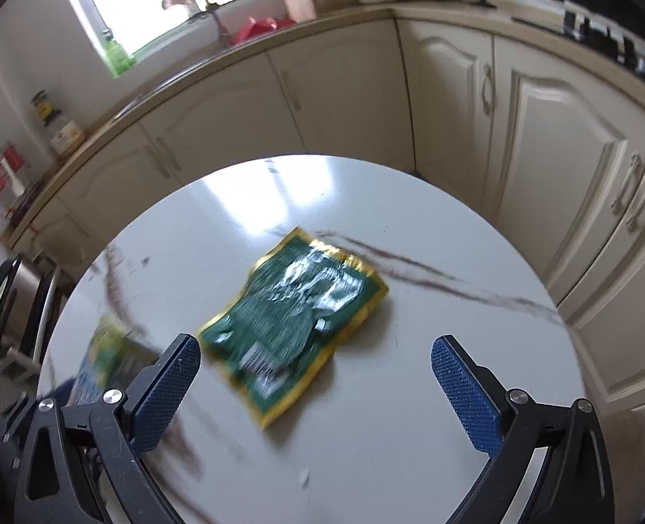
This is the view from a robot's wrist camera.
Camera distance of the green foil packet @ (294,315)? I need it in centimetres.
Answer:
around 15.0 centimetres
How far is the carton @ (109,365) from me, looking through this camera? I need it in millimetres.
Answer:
around 138 millimetres
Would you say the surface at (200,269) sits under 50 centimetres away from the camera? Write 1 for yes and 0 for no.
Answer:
1
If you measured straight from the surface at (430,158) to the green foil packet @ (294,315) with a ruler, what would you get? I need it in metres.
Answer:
around 0.955 metres
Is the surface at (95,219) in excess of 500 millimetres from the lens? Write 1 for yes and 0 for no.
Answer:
1
